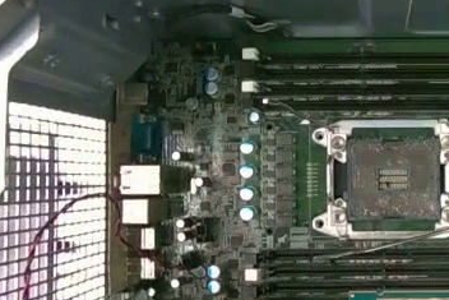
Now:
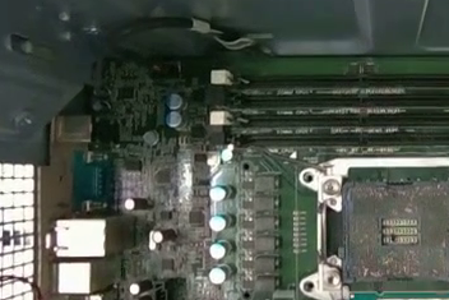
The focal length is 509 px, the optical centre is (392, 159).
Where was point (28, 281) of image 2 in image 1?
[102, 211]
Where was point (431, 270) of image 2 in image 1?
[418, 210]
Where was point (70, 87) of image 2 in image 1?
[140, 58]
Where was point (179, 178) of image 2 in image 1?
[214, 136]
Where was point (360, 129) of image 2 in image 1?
[361, 97]
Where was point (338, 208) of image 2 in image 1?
[343, 160]
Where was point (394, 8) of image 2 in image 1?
out of view
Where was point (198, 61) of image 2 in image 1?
[229, 42]
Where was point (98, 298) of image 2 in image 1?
[152, 230]
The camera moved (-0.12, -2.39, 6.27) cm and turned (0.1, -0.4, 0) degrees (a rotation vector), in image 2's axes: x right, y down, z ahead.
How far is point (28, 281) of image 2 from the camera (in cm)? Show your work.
In image 1: (102, 211)
Lens distortion: too large to triangulate
Depth ≈ 21.6 cm
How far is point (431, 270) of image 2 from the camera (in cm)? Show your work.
In image 1: (418, 210)
Lens distortion: small
With the camera's turn undone = (418, 210) rotated by (-0.1, 0.4, 0) degrees = (422, 211)
Parallax in y = 211 - 270 = -59 px
Pixels from centre = 211 - 159 = 52 px
Depth = (focal length * move down - pixels from centre * move ahead) / parallax = (509 * (-2.39) - 52 * 6.27) / (-59) = (-1216.51 - 326.04) / (-59) = -1542.55 / (-59) = 26.1 cm
